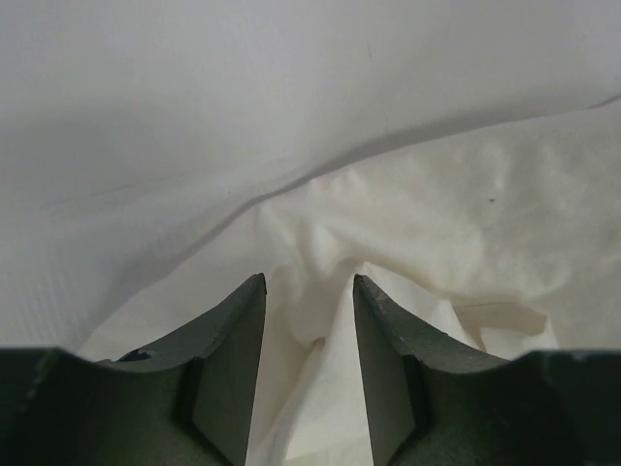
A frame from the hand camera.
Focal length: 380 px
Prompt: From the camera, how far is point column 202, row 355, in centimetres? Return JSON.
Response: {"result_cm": 7.2}

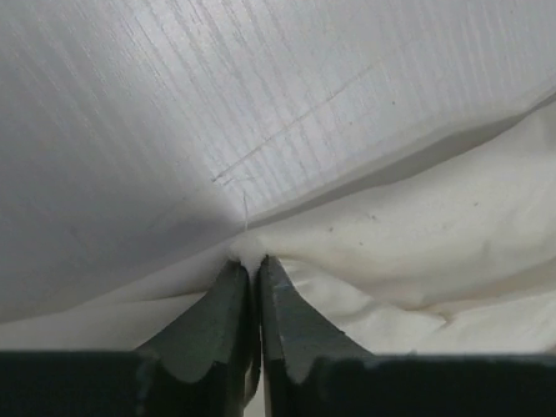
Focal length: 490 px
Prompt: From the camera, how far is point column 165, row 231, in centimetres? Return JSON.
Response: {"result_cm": 14.3}

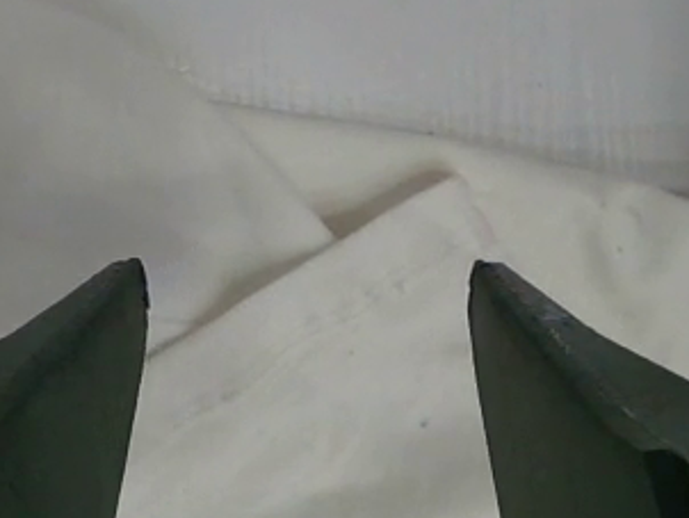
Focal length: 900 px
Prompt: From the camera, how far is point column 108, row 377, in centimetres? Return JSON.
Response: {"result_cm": 12.3}

